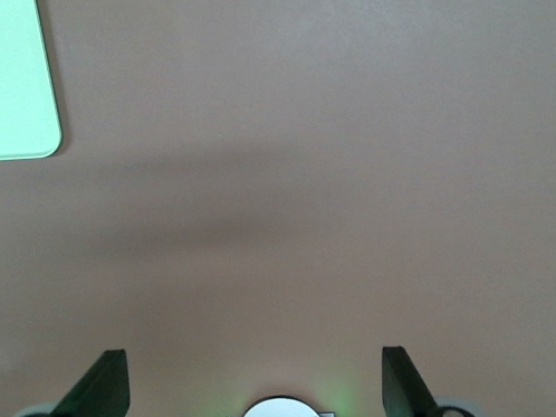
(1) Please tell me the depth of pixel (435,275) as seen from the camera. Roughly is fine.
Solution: Seen from the camera, pixel (435,275) lies at a depth of 66 cm.
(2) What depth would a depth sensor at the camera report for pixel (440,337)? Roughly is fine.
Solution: The camera's distance to pixel (440,337) comes out to 69 cm.
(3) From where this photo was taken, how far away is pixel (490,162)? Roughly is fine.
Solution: The camera is separated from pixel (490,162) by 61 cm.
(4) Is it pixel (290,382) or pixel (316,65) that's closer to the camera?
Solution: Looking at pixel (290,382) and pixel (316,65), the camera sits closer to pixel (316,65).
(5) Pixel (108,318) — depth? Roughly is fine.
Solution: Along the camera's viewing axis, pixel (108,318) is 70 cm out.
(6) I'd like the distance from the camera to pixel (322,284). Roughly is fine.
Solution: From the lens, pixel (322,284) is about 67 cm away.
